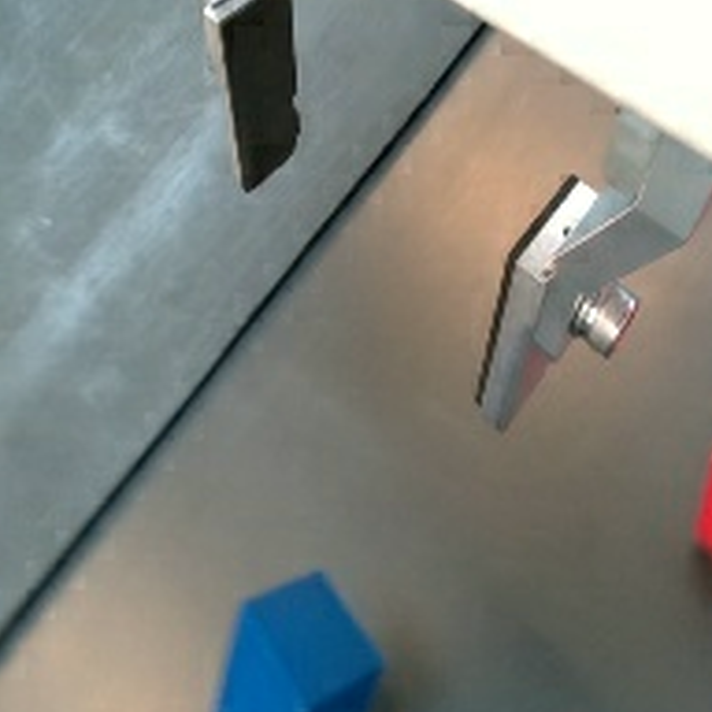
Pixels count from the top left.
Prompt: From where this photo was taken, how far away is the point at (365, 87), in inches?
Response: 13.5 inches

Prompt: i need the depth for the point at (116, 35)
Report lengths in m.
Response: 0.316 meters

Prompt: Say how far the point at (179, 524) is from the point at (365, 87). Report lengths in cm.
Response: 21.3 centimeters

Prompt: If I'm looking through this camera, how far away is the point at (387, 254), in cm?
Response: 31.7 centimeters

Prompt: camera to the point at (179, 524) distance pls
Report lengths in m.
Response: 0.292 meters

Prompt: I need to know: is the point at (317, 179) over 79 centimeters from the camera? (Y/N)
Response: N

